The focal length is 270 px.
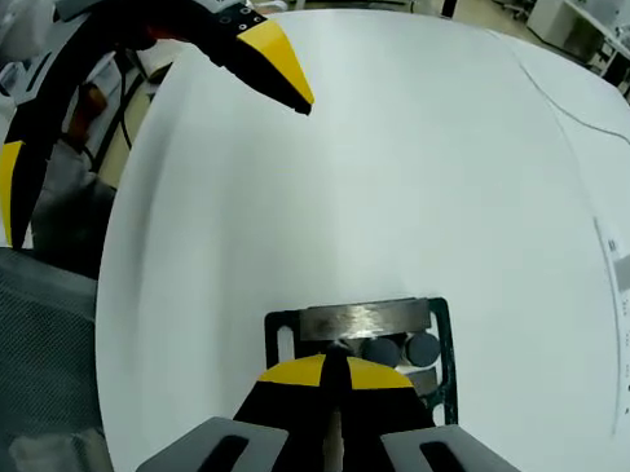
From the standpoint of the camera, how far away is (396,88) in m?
0.281

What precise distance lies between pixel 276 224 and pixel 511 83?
40.7cm

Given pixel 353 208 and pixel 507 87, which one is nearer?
pixel 353 208

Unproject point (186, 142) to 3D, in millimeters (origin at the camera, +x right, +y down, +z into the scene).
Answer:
(-140, -99, 263)

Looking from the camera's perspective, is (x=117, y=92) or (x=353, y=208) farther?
(x=117, y=92)

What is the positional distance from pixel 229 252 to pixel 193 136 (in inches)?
5.75

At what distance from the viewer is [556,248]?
20.1 centimetres

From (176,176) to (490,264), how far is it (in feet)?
1.004

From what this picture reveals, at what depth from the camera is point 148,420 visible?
164mm

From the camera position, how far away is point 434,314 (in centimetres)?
18.8

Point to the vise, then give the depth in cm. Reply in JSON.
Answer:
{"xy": [283, 334], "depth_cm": 19.0}

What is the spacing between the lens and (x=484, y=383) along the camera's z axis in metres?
0.166

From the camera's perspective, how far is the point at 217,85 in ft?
0.974

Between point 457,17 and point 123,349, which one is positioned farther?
point 457,17

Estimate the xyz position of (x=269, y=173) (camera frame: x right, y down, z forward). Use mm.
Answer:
(-41, -56, 242)

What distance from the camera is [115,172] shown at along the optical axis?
1.126 m

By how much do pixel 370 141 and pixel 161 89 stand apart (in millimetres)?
305

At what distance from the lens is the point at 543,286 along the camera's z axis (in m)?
0.189
